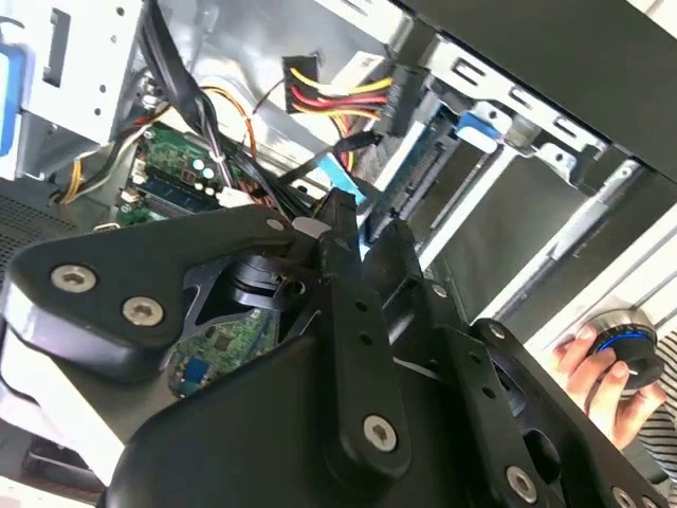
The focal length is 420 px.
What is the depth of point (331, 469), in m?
0.061
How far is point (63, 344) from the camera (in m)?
0.062
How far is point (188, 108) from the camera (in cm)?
22.5
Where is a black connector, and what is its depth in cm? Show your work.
Pixel: (407, 78)
Edge pixels: (389, 135), (413, 68)
Size in pixels = sqrt((413 - 389)^2 + (135 - 68)^2) = 71 px
Actual size ≈ 2.4 cm
Distance = focal length * actual size / size in pixels = 420 * 2.4 / 71 = 14.2 cm
